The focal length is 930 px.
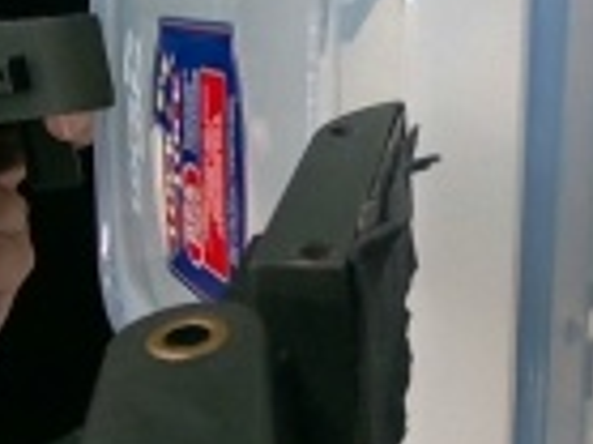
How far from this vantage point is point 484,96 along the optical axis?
0.335ft

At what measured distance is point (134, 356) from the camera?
0.07 metres

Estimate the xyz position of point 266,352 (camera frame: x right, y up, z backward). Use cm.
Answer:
(-0.2, -0.9, -6.9)

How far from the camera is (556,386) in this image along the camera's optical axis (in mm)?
89

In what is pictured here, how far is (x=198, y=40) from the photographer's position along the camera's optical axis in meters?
0.22

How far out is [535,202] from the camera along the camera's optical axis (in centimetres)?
8.7

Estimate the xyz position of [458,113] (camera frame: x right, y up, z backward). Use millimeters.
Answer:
(20, 13, -112)

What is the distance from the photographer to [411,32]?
124 millimetres

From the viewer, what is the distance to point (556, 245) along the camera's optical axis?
0.09 meters

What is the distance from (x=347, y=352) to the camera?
7.4cm

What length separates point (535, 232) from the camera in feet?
0.29

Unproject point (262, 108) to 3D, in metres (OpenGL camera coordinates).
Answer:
(-0.006, 0.023, -0.194)
